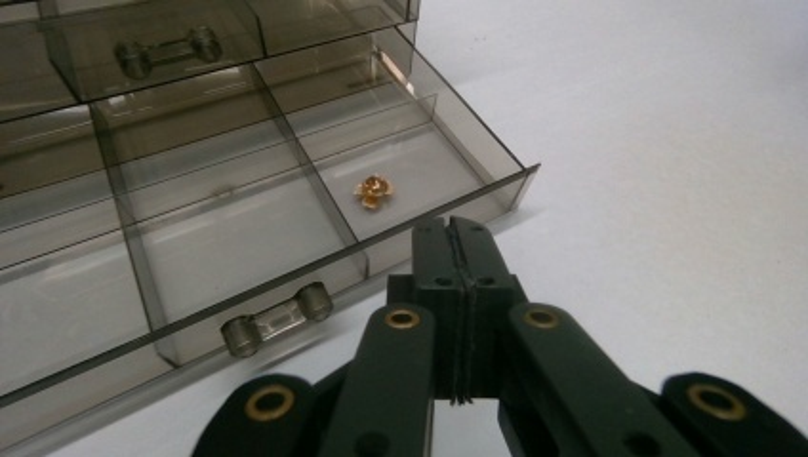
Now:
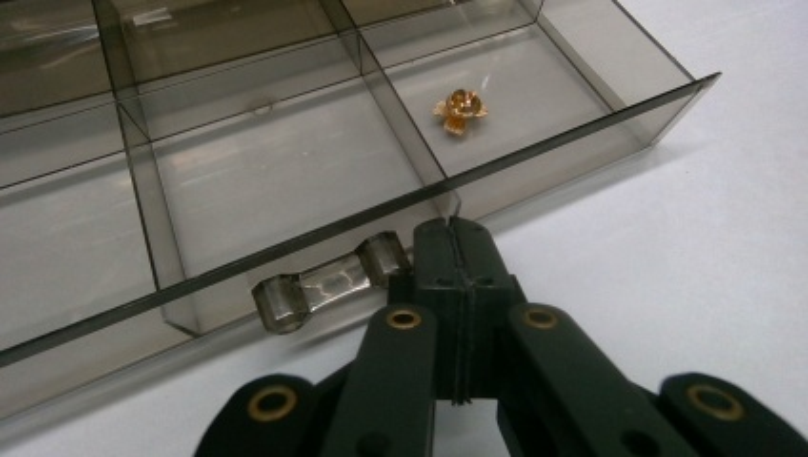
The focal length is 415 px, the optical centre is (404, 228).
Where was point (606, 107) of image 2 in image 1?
[481, 182]
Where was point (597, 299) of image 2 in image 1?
hidden
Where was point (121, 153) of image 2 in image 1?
[118, 230]
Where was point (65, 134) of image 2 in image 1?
[69, 219]
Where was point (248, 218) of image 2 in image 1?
[215, 275]
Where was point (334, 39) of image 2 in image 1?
[279, 143]
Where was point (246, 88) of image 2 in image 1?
[212, 178]
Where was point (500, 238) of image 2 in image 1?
hidden
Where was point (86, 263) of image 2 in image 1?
[90, 316]
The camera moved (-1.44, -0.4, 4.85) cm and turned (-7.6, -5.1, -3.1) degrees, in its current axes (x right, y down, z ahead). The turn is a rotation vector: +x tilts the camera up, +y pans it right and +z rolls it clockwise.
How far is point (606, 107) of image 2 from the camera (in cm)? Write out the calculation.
Same point in image 1: (481, 182)
Lens distortion: small
With the camera's turn undone = (481, 182) rotated by (7.6, 5.1, 3.1) degrees = (526, 129)
Shift in x = 526 − 606 = -80 px
Pixels from centre = 526 − 404 = 122 px
Depth = (focal length × move right − pixels from centre × move ahead) ÷ shift = (415 × (-1.44) − 122 × 4.85) ÷ (-80) = (-597.6 − 591.7) ÷ (-80) = -1189.3 ÷ (-80) = 14.9 cm
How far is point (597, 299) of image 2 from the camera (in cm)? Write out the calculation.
Same point in image 1: hidden, so can't triangulate
Depth by eye ≈ 11.1 cm
